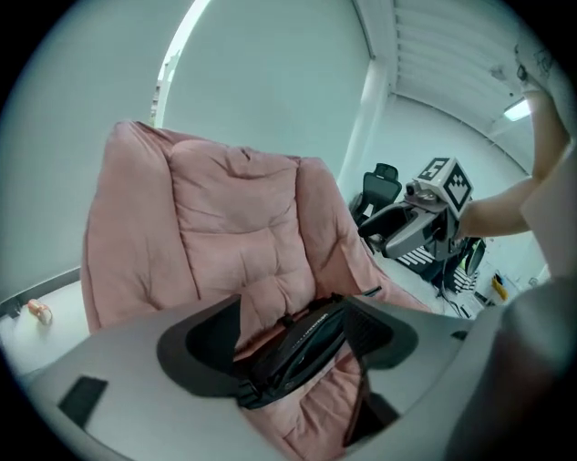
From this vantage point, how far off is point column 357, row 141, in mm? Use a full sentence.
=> Seen from the camera, point column 357, row 141 lies at a depth of 1472 millimeters.
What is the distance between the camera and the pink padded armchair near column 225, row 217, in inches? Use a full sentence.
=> In this image, the depth of the pink padded armchair near column 225, row 217 is roughly 12 inches.
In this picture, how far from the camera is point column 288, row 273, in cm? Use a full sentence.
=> The distance between the lens and point column 288, row 273 is 42 centimeters.
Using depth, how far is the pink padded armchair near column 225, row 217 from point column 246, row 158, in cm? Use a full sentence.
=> The straight-line distance between the pink padded armchair near column 225, row 217 and point column 246, row 158 is 15 centimeters.
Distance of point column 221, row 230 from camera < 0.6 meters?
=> yes
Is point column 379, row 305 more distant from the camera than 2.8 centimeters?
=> yes
